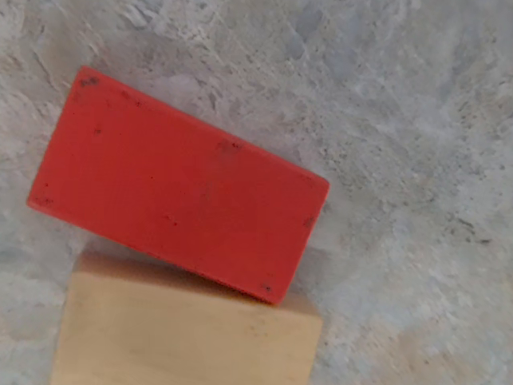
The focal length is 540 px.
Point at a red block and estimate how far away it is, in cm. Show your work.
Position in the image: (145, 174)
Endpoints: (53, 135), (307, 238)
Span in pixels = sqrt((307 - 53)**2 + (238 - 135)**2) = 274 px
Physical span ~ 6.0 cm
Distance = focal length * physical span / span in pixels = 540 * 6.0 / 274 = 11.8 cm
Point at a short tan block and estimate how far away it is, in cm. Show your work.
Position in the image: (172, 351)
Endpoints: (60, 327), (309, 374)
Span in pixels = sqrt((309 - 60)**2 + (374 - 327)**2) = 253 px
Physical span ~ 5.9 cm
Distance = focal length * physical span / span in pixels = 540 * 5.9 / 253 = 12.6 cm
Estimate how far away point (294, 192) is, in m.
0.126
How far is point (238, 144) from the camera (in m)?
0.122
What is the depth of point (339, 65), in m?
0.140
